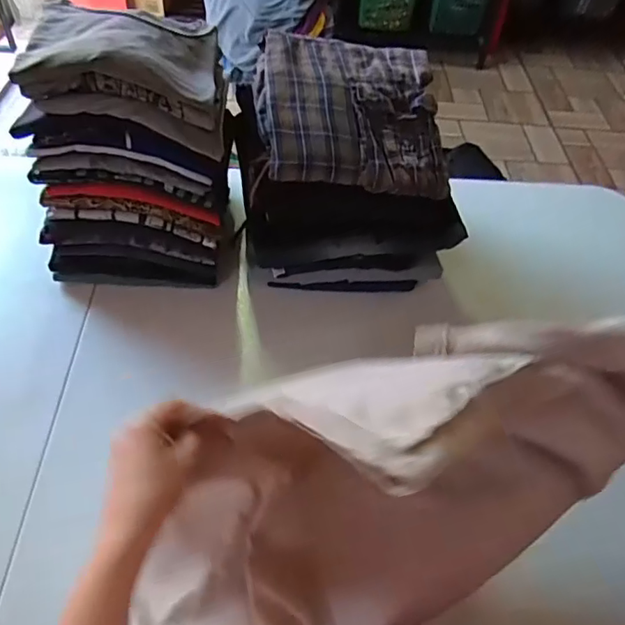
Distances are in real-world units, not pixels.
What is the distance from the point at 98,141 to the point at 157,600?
1.536ft

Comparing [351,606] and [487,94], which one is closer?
[351,606]

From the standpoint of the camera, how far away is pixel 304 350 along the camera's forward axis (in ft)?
2.59

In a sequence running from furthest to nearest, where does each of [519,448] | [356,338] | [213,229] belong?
1. [356,338]
2. [213,229]
3. [519,448]

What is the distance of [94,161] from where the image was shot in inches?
24.56

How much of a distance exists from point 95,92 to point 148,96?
53 millimetres

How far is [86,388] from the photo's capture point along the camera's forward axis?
66.7 cm

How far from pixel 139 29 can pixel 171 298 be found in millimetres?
344

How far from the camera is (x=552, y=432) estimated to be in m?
0.46

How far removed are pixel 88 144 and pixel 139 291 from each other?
0.767 ft

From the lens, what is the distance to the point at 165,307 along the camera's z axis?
2.499 feet

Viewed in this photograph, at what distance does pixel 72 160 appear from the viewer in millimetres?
617

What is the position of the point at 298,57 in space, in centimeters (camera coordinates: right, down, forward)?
(-1.7, -31.1, 65.3)

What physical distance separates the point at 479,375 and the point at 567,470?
144mm

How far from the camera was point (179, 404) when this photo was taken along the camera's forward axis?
405 millimetres

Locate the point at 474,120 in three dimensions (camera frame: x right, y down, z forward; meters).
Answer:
(0.730, -0.865, 2.407)

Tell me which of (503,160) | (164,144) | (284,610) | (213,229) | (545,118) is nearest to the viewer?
(284,610)

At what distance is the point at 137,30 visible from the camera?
0.62 m

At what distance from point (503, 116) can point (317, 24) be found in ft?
3.21

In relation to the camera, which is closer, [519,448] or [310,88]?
[519,448]

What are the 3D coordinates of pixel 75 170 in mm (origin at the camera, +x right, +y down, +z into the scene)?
(-277, -166, 625)

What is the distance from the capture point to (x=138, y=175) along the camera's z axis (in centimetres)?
63.9

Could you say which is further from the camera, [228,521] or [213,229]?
[213,229]
